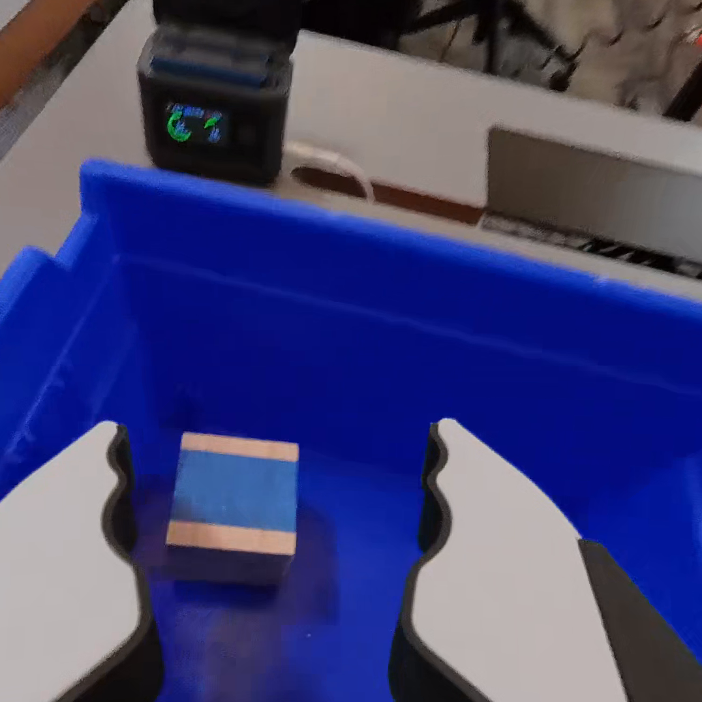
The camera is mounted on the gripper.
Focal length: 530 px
From the lens, the spot at pixel (16,368) is about 11.3 centimetres away.
From the lens, the spot at pixel (413,701) is about 6.7 centimetres away.
From the lens, the spot at pixel (343,460) is about 21.5 centimetres away.
From the lens, the spot at pixel (535,48) is about 231.6 centimetres away.
From the lens, the spot at pixel (149,392) is about 19.2 centimetres away.
From the lens, the spot at pixel (204,256) is about 15.6 centimetres away.
Between the spot at pixel (149,392) and the spot at pixel (413,701), the distance is 15.5 centimetres.
